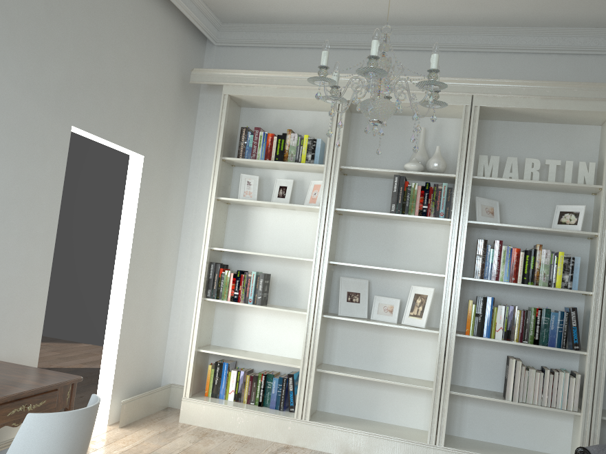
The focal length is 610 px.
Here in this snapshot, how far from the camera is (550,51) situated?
15.4 feet

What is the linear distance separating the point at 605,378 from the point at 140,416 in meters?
3.46

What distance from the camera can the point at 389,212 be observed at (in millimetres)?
4895

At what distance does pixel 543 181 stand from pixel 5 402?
142 inches

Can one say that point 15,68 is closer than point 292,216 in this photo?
Yes

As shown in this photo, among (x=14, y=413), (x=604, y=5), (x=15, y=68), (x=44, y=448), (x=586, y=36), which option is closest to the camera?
(x=44, y=448)

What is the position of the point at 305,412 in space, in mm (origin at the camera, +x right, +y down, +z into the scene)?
(15, 1377, 4522)

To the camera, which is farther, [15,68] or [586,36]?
[586,36]

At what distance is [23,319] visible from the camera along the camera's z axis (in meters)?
3.41

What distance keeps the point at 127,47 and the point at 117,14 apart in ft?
0.76

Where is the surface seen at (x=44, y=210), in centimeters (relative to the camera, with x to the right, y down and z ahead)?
(-150, -9, 349)

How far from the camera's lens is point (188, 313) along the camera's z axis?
17.1 ft

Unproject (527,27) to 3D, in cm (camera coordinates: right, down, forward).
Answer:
(171, -152, 470)

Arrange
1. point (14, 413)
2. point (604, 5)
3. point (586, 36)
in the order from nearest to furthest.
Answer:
point (14, 413) < point (604, 5) < point (586, 36)

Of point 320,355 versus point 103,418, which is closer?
point 103,418

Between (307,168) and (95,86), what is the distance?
176 cm

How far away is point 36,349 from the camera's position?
11.6ft

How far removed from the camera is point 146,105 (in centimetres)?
450

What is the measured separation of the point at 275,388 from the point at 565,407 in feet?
6.79

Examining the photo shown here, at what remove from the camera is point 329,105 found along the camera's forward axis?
4896 mm

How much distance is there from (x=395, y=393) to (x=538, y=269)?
1431mm

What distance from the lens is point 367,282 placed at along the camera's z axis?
4.80 m

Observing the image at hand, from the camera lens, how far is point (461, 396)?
464 cm
